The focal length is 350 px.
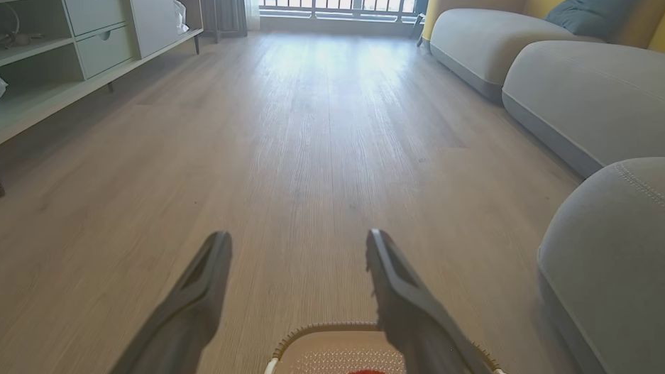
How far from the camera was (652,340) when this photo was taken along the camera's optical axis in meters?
0.426

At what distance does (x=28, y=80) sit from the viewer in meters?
1.168

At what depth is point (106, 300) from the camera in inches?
25.60

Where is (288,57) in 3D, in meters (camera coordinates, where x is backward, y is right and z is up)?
(-2.393, -0.303, 0.879)

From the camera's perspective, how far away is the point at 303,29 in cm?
330.1

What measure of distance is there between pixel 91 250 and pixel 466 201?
991 mm

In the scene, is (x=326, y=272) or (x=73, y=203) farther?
(x=73, y=203)

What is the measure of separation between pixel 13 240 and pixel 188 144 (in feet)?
1.946

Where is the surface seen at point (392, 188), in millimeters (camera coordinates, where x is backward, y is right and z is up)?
(-1064, 179, -5)

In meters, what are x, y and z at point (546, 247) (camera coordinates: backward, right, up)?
(-0.658, 0.392, -0.112)

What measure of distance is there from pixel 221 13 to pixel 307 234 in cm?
266.3

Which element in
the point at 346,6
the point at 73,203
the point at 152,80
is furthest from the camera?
the point at 346,6

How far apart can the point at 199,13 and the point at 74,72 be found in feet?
4.235

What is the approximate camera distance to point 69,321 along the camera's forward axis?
60.5 cm

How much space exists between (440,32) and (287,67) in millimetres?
1049

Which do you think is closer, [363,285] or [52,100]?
[363,285]

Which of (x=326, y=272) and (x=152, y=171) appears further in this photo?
(x=152, y=171)

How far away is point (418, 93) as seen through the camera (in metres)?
1.873

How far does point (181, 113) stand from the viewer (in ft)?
4.830

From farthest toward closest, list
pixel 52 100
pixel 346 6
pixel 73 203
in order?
1. pixel 346 6
2. pixel 52 100
3. pixel 73 203

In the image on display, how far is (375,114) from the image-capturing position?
1579 millimetres

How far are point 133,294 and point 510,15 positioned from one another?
7.715ft

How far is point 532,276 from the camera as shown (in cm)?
80.9
